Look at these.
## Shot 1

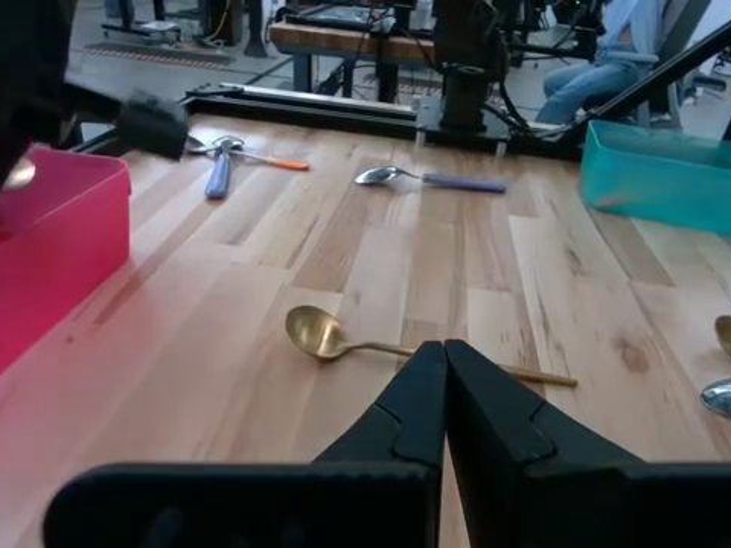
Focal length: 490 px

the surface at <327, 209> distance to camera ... 45.8 cm
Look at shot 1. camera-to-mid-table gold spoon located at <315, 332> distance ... 29.9 cm
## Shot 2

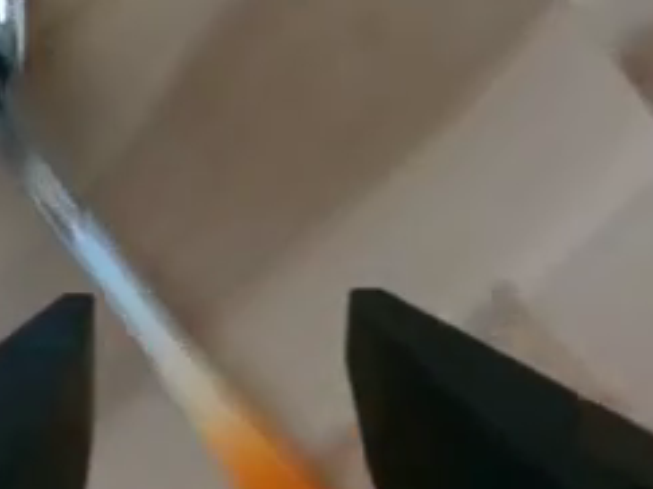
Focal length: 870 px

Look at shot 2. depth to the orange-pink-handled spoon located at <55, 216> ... 14.4 cm
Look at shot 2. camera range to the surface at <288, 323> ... 16.0 cm
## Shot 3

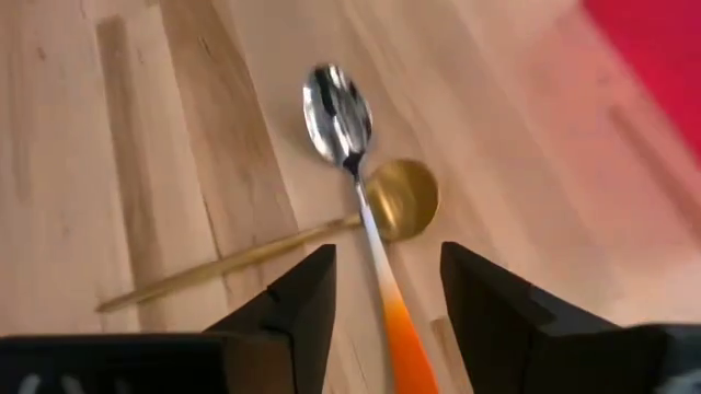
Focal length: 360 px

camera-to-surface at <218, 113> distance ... 20.8 cm
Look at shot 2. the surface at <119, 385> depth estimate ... 15.6 cm
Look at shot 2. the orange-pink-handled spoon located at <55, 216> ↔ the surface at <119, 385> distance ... 3.4 cm
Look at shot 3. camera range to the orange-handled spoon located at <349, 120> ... 18.6 cm
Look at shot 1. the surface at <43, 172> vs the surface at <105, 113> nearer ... the surface at <105, 113>
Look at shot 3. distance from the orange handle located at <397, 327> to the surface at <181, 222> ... 12.4 cm
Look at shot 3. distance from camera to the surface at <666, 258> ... 17.1 cm
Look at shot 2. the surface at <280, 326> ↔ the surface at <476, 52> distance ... 5.8 cm
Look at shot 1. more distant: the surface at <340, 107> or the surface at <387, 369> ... the surface at <340, 107>
